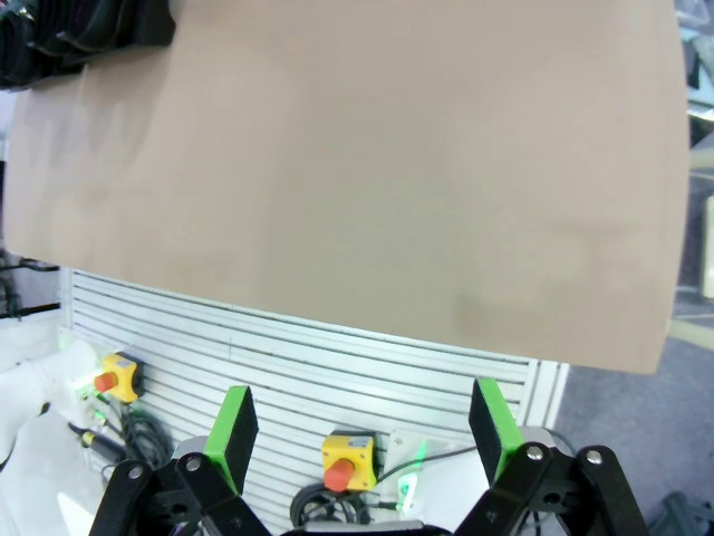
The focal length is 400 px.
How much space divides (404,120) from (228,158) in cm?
22.0

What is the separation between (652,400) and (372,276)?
1295mm

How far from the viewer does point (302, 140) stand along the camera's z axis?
44.0 cm

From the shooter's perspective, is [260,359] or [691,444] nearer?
[260,359]

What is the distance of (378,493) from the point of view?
0.601 meters

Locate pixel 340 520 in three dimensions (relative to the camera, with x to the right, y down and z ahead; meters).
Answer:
(-0.031, 0.427, 0.619)

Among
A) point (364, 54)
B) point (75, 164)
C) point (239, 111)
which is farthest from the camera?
point (75, 164)

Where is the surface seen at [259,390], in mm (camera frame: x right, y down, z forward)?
(-169, 193, 657)

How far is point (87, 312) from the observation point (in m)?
0.773

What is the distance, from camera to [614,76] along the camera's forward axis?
0.337 metres

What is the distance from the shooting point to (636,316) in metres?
0.361

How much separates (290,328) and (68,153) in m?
0.507

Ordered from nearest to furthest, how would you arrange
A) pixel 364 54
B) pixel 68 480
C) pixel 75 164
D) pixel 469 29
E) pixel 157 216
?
pixel 469 29, pixel 364 54, pixel 157 216, pixel 75 164, pixel 68 480

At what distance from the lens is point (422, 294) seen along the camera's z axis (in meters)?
0.424

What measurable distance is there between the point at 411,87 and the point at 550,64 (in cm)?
15.6

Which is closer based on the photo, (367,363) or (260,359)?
(367,363)

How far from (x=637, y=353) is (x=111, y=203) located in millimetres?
734

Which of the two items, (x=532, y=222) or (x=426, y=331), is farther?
(x=426, y=331)

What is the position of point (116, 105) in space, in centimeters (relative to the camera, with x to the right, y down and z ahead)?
(-38.1, -26.8, 51.8)

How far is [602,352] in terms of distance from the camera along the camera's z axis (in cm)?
37.6

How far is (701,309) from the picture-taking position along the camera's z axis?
103.8 cm

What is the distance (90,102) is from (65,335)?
0.560 meters

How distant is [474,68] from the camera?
37.9 centimetres
